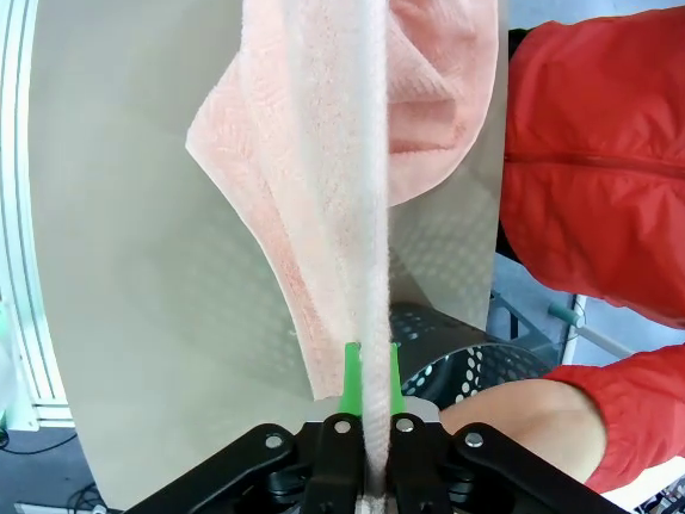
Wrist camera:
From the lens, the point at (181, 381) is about 50.8 centimeters away.
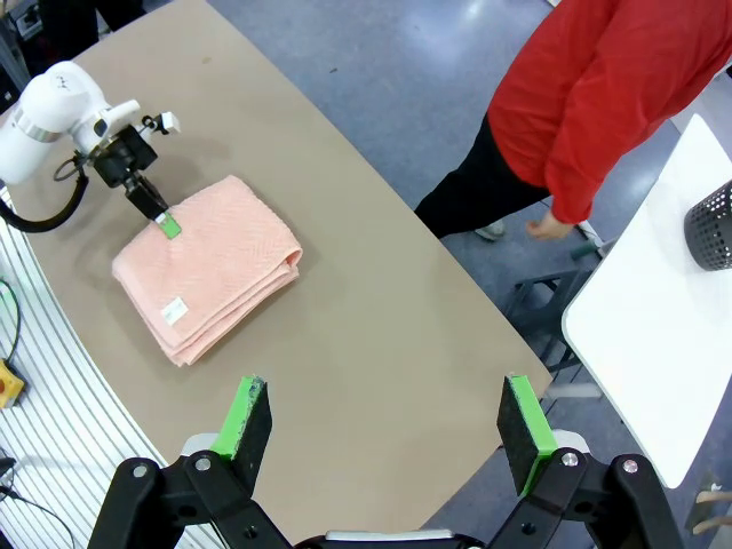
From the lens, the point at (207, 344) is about 58.5 centimeters away.
